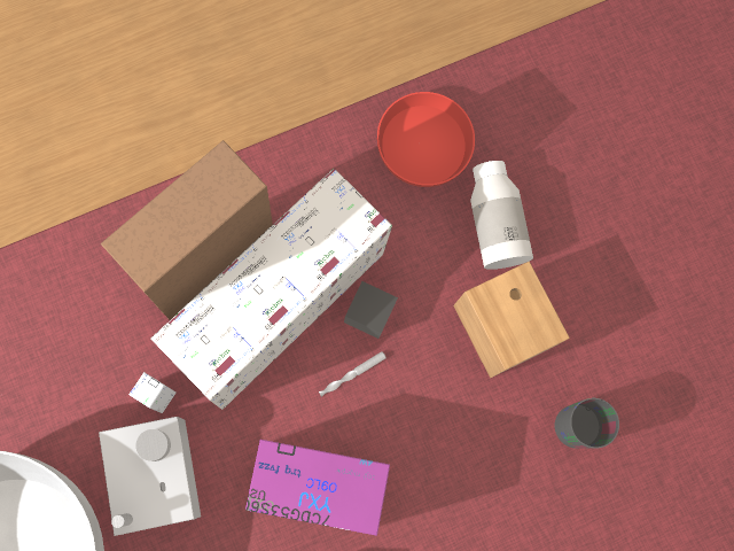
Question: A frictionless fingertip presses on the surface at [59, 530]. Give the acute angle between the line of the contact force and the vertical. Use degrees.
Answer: approx. 0 degrees

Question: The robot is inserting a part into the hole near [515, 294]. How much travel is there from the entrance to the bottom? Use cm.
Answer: approx. 1 cm

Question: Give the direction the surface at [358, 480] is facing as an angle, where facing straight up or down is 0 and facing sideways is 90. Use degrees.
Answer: approx. 0 degrees

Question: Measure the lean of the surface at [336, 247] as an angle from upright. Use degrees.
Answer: approx. 90 degrees

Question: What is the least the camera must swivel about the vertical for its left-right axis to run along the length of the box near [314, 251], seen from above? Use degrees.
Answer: approx. 45 degrees

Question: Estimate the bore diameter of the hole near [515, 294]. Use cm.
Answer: approx. 1 cm

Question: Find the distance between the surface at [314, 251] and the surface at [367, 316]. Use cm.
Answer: approx. 10 cm

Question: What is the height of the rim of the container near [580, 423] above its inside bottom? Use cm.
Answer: approx. 5 cm

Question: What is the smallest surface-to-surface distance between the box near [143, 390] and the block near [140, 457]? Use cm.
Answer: approx. 1 cm

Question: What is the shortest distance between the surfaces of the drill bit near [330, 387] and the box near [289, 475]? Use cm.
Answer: approx. 5 cm

